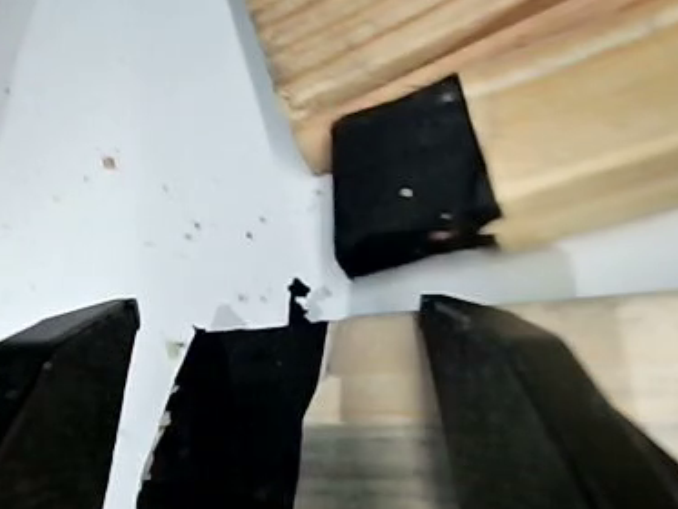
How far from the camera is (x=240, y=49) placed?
18.1 centimetres

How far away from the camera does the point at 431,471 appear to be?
9.0cm

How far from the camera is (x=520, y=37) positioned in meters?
0.127

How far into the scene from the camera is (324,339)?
10.9 cm

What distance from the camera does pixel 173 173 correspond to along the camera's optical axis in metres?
0.162

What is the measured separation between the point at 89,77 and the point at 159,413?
13.6 centimetres

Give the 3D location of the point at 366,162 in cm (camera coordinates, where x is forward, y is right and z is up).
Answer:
(12.1, 0.6, 2.0)

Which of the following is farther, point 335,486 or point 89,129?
point 89,129

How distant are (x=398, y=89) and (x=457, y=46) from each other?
1.6 centimetres

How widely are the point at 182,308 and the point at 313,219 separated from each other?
40mm

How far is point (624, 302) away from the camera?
0.094 metres

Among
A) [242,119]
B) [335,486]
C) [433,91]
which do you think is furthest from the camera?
[242,119]

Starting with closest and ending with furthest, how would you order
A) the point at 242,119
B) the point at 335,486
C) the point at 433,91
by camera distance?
the point at 335,486 < the point at 433,91 < the point at 242,119

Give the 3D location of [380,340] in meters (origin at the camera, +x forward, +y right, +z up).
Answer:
(0.106, 0.008, -0.017)

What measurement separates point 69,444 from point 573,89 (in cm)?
10.8

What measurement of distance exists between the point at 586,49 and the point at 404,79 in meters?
0.037

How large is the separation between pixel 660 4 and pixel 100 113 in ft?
0.532

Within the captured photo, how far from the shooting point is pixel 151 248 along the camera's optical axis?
151 millimetres

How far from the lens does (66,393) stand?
0.070 metres

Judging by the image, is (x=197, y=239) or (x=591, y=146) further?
(x=197, y=239)

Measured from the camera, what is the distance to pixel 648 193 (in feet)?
0.362

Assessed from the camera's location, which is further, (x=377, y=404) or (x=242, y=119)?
(x=242, y=119)

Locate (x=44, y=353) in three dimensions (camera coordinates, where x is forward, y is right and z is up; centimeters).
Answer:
(6.8, -3.8, -1.3)
